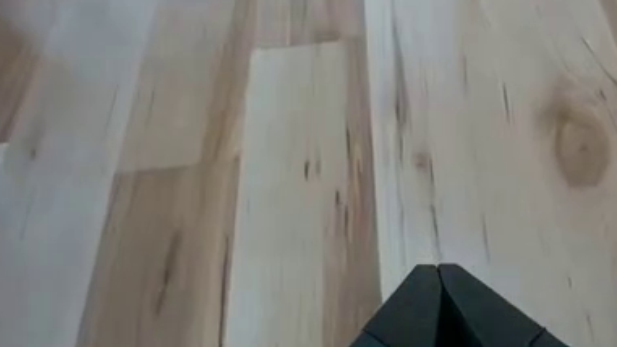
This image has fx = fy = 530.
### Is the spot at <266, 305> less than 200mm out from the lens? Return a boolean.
True

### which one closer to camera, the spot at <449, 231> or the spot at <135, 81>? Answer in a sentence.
Comparing how far the spot at <449, 231> and the spot at <135, 81> are from the camera, the nearer is the spot at <449, 231>.

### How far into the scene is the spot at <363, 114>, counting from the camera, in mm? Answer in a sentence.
The spot at <363, 114> is at a depth of 178mm.

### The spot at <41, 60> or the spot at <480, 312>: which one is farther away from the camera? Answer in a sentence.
Comparing the spot at <480, 312> and the spot at <41, 60>, the more distant object is the spot at <41, 60>.

